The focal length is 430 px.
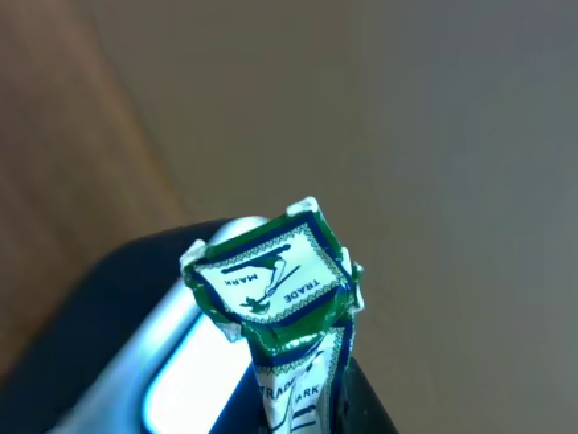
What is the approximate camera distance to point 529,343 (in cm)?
30.1

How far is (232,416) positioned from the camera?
2.59 inches

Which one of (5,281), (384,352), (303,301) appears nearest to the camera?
(303,301)

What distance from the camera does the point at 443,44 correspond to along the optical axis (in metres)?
0.209

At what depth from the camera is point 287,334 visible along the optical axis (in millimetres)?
72

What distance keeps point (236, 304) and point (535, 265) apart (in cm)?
25.5

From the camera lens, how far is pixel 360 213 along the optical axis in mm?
267

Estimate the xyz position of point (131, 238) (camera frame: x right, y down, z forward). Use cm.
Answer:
(-9.1, 1.3, 25.2)

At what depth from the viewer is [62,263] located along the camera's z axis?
7.95 inches

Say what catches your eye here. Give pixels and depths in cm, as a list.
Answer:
- small green-and-white sachet (277, 285): 7.3 cm

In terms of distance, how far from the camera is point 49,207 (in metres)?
0.203

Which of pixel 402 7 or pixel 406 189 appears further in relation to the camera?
pixel 406 189

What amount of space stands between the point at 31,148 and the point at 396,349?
270 mm

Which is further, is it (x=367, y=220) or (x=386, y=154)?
(x=367, y=220)

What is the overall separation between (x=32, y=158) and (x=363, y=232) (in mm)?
184

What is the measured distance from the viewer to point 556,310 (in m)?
0.281

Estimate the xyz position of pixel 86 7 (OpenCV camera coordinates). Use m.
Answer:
(-0.109, -0.113, 0.236)

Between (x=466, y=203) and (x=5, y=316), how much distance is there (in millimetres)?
236
